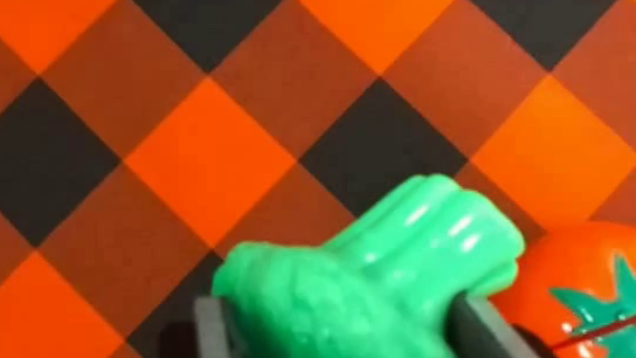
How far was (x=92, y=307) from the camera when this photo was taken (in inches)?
10.54

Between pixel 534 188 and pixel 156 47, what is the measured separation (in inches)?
5.17

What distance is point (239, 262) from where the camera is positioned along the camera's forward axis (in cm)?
16.4

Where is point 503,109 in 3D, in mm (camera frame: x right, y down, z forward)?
(58, -22, 294)

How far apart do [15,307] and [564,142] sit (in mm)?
185

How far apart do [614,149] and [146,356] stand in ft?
0.536

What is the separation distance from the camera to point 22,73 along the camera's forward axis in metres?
0.279

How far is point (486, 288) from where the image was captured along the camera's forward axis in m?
0.172

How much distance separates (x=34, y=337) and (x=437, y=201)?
0.152 metres

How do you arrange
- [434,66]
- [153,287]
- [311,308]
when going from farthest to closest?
1. [434,66]
2. [153,287]
3. [311,308]

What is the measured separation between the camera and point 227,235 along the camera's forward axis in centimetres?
27.8

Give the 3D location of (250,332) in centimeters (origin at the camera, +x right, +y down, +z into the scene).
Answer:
(-1.2, 2.8, 15.6)

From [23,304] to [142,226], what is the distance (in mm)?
46

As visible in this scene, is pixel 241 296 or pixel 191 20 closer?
pixel 241 296

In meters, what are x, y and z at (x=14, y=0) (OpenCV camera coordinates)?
(-0.102, -0.060, 0.284)

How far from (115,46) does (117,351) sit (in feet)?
0.334

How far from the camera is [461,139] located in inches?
11.45

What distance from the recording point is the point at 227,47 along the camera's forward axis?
289 mm

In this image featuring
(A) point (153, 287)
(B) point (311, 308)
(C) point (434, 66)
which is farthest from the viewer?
(C) point (434, 66)

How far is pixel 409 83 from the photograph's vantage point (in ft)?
0.962

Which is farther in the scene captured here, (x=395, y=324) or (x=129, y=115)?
(x=129, y=115)

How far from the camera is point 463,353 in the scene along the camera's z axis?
6.46 inches

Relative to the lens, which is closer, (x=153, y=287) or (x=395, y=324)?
(x=395, y=324)
